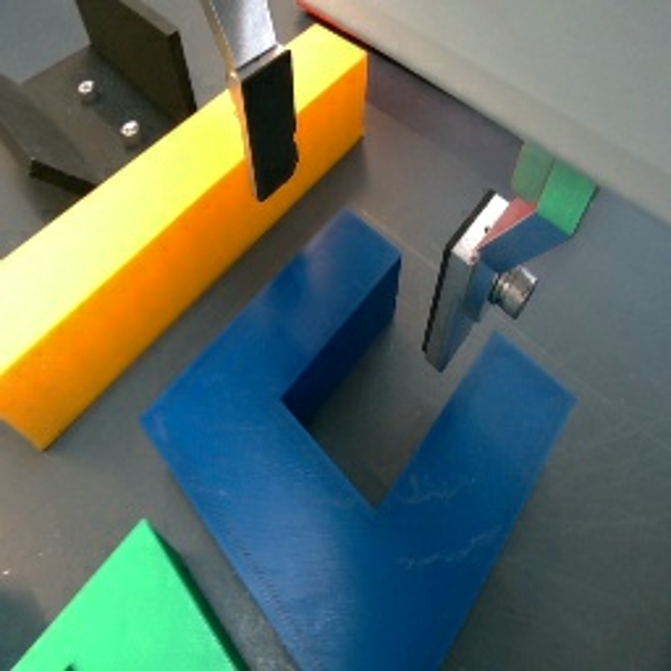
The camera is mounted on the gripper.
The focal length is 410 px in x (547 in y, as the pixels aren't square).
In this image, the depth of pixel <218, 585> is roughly 13.7 centimetres.
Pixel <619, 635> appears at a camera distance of 12.7 centimetres.
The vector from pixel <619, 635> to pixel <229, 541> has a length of 12.3 centimetres.
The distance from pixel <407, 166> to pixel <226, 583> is 17.8 centimetres.
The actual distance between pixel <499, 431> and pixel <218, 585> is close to 9.9 centimetres.
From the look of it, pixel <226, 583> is 13.7 centimetres from the camera.
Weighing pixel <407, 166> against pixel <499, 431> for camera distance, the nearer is pixel <499, 431>.
